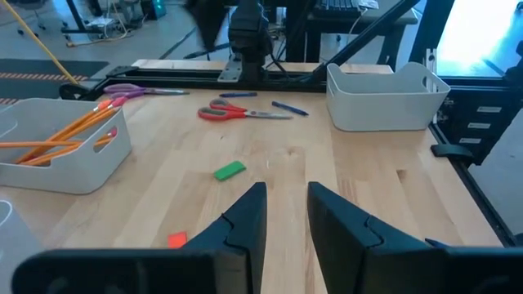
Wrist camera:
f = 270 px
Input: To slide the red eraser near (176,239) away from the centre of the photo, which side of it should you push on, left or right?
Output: right
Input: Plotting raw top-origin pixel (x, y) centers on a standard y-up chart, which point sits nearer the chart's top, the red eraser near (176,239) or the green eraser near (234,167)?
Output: the red eraser
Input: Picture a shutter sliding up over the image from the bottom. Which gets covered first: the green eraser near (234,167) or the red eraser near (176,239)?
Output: the red eraser
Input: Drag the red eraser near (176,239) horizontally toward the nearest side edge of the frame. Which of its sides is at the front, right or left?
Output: left
